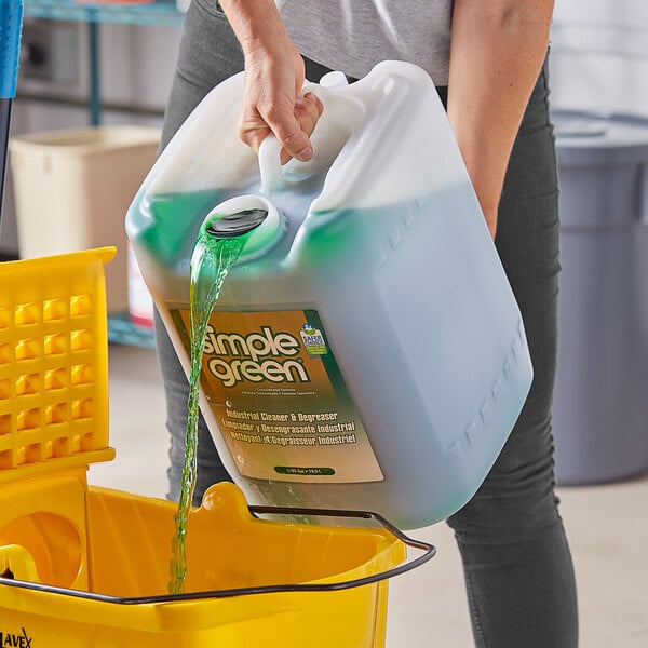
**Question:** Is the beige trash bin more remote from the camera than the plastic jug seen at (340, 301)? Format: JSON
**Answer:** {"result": true}

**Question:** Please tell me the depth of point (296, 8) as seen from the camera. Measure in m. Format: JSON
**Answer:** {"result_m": 1.82}

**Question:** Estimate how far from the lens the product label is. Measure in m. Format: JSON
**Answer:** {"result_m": 1.60}

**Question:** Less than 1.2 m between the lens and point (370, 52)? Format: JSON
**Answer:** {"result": false}

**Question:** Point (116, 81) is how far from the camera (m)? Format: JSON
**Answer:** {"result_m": 4.14}

